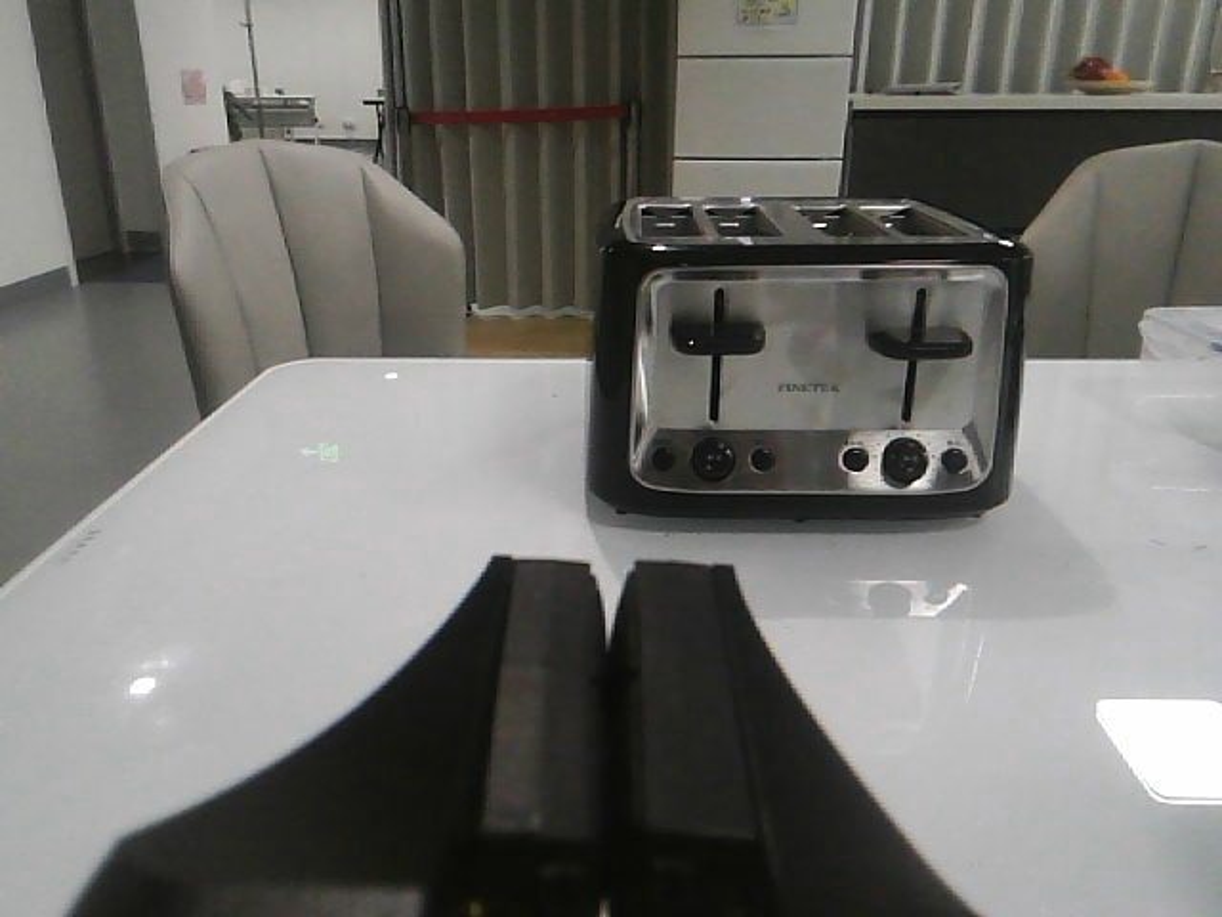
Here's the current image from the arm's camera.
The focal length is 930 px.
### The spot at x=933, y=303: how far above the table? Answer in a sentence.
Its height is 0.142 m.

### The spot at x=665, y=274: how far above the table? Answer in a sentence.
It's 0.158 m up.

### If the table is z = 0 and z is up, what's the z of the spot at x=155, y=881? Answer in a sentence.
It's 0.215 m up.

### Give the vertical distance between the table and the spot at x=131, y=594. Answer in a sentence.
It's 0.000 m up.

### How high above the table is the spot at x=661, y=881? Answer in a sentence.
Its height is 0.206 m.

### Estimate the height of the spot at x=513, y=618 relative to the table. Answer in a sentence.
Its height is 0.207 m.

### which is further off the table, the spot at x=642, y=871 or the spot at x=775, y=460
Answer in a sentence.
The spot at x=642, y=871 is higher.

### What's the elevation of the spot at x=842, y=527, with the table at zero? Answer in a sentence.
Its height is 0.000 m.

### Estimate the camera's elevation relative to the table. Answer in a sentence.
The camera is at 0.262 m.

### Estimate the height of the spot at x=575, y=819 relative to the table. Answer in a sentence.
It's 0.208 m up.

